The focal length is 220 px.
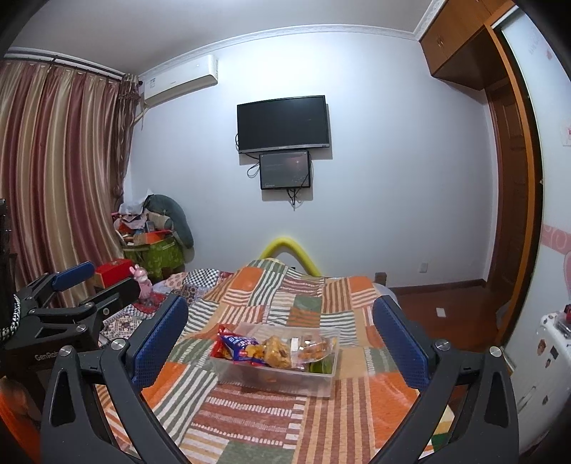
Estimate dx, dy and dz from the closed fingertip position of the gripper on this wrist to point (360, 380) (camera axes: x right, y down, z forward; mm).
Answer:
(165, 256, 229)

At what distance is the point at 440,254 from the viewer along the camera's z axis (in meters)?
1.612

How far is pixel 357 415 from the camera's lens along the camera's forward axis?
0.276 metres

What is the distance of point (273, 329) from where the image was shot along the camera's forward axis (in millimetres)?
508

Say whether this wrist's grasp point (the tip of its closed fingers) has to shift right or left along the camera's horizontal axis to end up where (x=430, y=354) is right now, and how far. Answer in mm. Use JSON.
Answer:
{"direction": "right", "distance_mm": 61}

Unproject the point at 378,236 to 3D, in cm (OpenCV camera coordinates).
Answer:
(81.4, -0.2, 169.1)

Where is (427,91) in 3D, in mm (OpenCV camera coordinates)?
(1308, -1285, 1291)

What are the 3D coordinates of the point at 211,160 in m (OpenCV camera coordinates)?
(-0.590, -0.673, 1.792)

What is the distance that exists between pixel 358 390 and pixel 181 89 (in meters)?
2.405

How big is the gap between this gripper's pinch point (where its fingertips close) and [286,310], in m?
0.706

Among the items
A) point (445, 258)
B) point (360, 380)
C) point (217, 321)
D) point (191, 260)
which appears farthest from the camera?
point (191, 260)

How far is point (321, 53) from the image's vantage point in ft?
4.581

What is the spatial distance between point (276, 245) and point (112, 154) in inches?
75.65

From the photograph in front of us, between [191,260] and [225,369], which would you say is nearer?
[225,369]

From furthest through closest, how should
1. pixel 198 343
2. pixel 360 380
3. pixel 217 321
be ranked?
pixel 217 321 → pixel 198 343 → pixel 360 380

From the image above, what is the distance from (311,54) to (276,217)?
150.4 cm

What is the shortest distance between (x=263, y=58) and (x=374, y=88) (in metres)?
1.002

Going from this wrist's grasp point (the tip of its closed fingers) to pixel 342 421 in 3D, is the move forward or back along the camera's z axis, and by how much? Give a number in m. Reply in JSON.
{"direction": "forward", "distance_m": 0.142}

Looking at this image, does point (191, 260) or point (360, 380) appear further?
point (191, 260)

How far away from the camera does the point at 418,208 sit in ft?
5.149

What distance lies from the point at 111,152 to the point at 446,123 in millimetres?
3198

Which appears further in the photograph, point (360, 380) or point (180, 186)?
point (180, 186)

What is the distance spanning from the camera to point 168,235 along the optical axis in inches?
71.92

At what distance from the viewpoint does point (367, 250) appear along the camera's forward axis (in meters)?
1.735

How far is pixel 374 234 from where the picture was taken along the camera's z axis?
1.692 m

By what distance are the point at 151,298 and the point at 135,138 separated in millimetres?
1842

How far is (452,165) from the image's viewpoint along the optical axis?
1.408 meters
